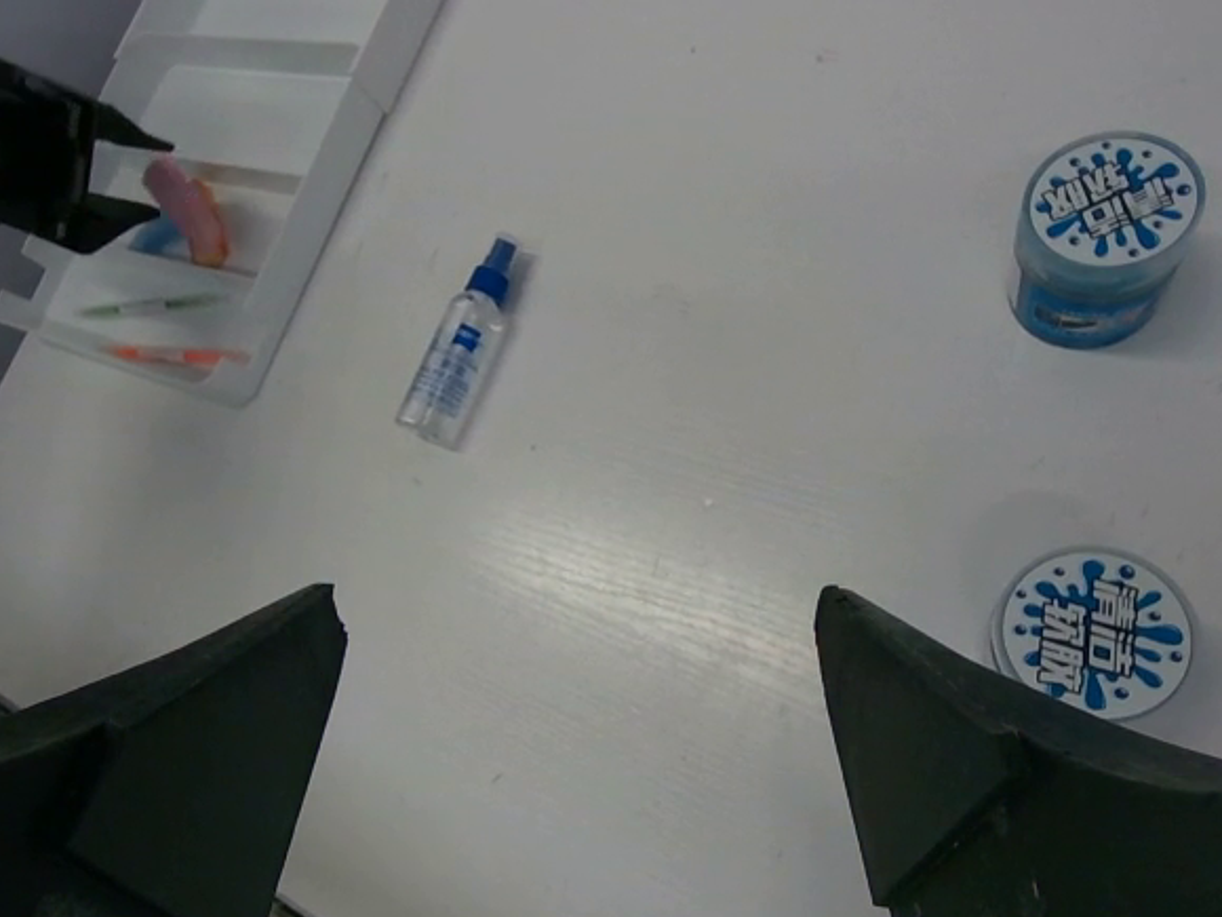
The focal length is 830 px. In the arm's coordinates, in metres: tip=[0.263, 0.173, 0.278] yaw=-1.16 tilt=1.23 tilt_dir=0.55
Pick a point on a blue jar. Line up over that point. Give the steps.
Blue jar: at (1111, 209)
Going straight down, the gripper lands at: (810, 717)
Offset right in the picture ≈ 0.143 m
Offset up in the picture ≈ 0.184 m
Picture right, in the arm's axes = (cos(yaw), sin(yaw)) = (cos(-1.16), sin(-1.16)) = (0.399, -0.917)
Picture up, in the arm's axes = (-sin(yaw), cos(yaw)) = (0.917, 0.399)
Move = offset right × picture right + offset up × picture up = 0.143 × (0.399, -0.917) + 0.184 × (0.917, 0.399) = (0.226, -0.058) m
Goal = tip + move = (0.263, 0.173) + (0.226, -0.058) = (0.489, 0.115) m
Distance to move = √(0.226² + (-0.058)²) = 0.233 m
Lined up to begin with (within 0.02 m)? 0.233 ≥ 0.02, so no
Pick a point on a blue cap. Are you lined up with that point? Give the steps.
Blue cap: at (489, 279)
Going straight down, the gripper lands at: (810, 717)
Offset right in the picture ≈ -0.161 m
Offset up in the picture ≈ 0.253 m
Picture right, in the arm's axes = (cos(yaw), sin(yaw)) = (cos(-1.16), sin(-1.16)) = (0.399, -0.917)
Picture up, in the arm's axes = (-sin(yaw), cos(yaw)) = (0.917, 0.399)
Move = offset right × picture right + offset up × picture up = -0.161 × (0.399, -0.917) + 0.253 × (0.917, 0.399) = (0.168, 0.249) m
Goal = tip + move = (0.263, 0.173) + (0.168, 0.249) = (0.431, 0.422) m
Distance to move = √(0.168² + 0.249²) = 0.300 m
Lined up (within 0.02 m)? 0.300 ≥ 0.02, so no
